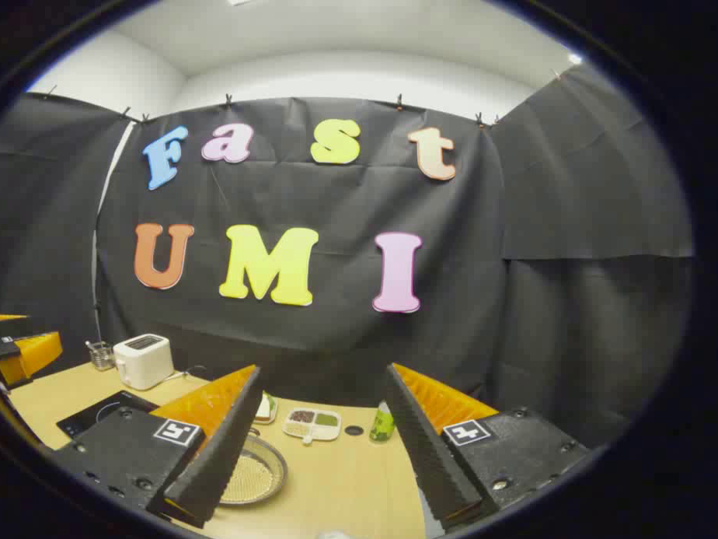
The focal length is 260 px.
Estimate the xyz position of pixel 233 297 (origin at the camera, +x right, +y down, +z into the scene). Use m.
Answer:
(-0.468, 0.120, 0.853)

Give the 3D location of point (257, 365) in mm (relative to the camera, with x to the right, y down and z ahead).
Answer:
(-377, 419, 840)

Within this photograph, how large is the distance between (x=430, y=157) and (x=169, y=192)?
1.163m

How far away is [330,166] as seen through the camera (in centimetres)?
93.5

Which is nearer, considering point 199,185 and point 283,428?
point 283,428

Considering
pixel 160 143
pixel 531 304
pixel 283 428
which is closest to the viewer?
pixel 283 428

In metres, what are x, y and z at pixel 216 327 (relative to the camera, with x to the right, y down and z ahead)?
(-0.542, 0.258, 0.830)

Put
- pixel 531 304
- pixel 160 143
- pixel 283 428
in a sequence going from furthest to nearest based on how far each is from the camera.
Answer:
pixel 160 143 > pixel 531 304 > pixel 283 428

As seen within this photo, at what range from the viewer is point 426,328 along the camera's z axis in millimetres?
888

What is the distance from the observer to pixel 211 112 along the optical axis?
866 mm

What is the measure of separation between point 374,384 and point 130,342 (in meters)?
0.914

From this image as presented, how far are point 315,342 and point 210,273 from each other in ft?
1.659

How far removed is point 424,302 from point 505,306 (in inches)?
13.65

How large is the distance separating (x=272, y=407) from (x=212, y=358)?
379 mm

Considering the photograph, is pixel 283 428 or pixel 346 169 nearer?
pixel 283 428

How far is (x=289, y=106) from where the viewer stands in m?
0.926

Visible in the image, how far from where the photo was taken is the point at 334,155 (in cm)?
94.4

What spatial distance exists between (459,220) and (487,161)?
1.279 feet

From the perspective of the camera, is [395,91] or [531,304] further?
[395,91]

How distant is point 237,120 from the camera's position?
885 mm

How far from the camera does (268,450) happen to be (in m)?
0.411

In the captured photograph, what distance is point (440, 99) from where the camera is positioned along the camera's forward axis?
98.5cm

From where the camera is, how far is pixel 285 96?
938mm
